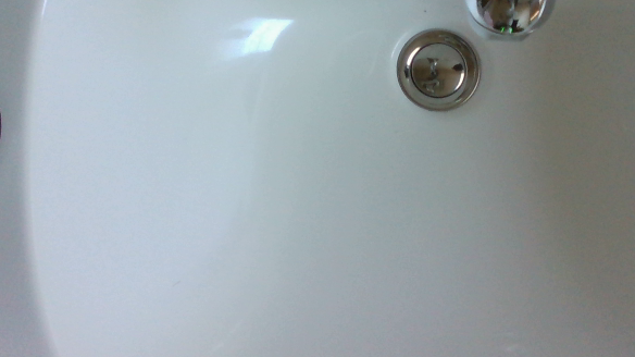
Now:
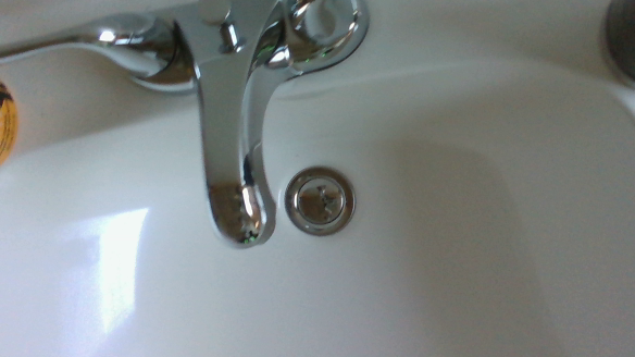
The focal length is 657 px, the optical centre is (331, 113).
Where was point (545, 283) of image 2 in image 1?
out of view
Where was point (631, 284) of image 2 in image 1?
out of view
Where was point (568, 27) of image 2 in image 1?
out of view
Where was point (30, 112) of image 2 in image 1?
out of view
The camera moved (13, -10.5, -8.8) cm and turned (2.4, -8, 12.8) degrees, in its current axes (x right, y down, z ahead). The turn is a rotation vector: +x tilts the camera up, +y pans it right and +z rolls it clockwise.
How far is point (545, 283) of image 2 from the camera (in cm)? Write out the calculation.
Same point in image 1: out of view, so can't triangulate
Depth by eye ≈ 34.1 cm
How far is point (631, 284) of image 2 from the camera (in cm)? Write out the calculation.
Same point in image 1: out of view, so can't triangulate
Depth by eye ≈ 33.4 cm
